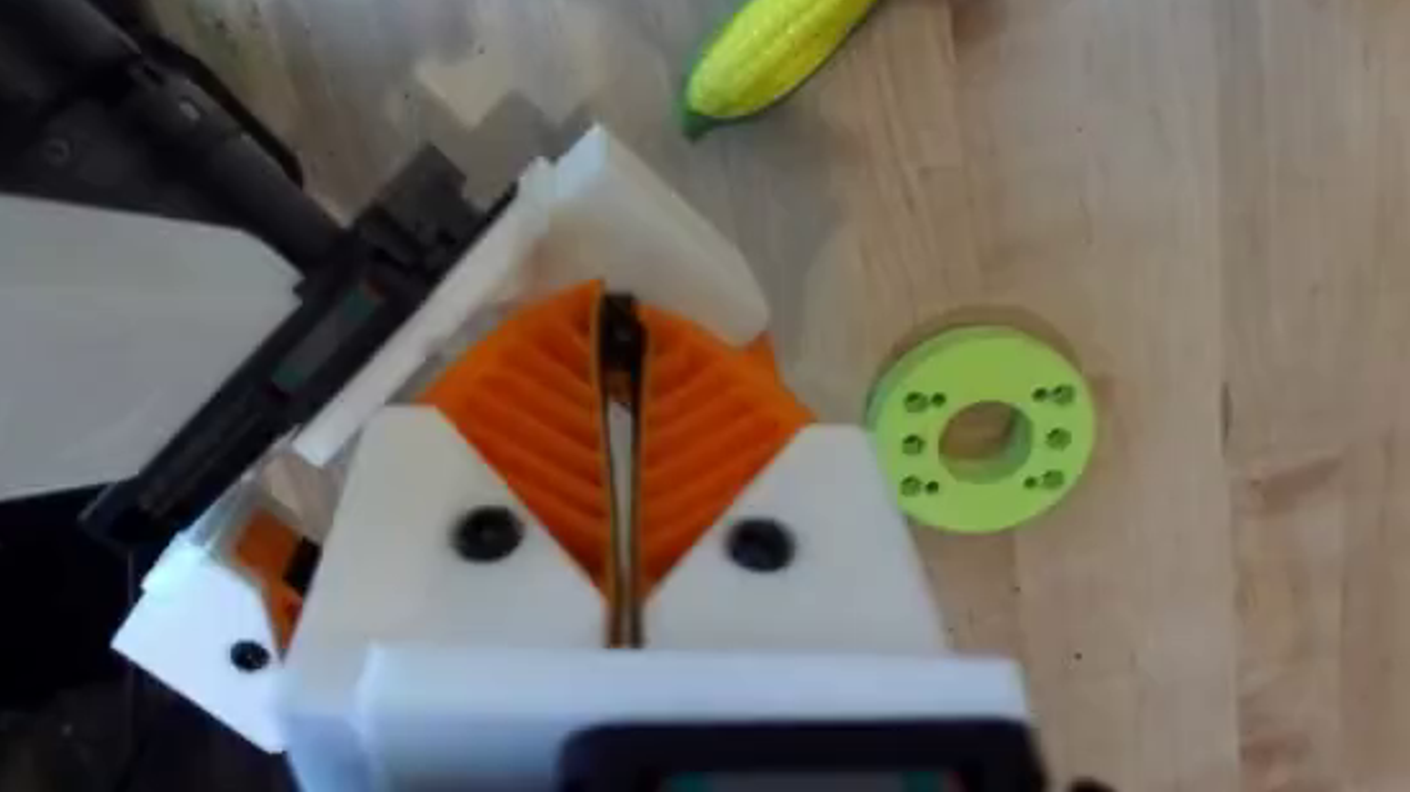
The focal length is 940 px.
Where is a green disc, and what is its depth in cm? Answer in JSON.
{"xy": [975, 493], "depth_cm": 38.9}
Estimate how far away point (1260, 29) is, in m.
0.340
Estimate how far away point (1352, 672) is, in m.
0.435
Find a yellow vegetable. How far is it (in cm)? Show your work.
Location: (780, 37)
Edge pixels: (750, 0), (817, 67)
Apparent size = √((817 - 750)² + (67 - 0)²) = 95 px
Actual size ≈ 3.3 cm
Depth = focal length · actual size / apparent size = 940 · 3.3 / 95 = 32.7 cm
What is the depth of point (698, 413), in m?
0.170
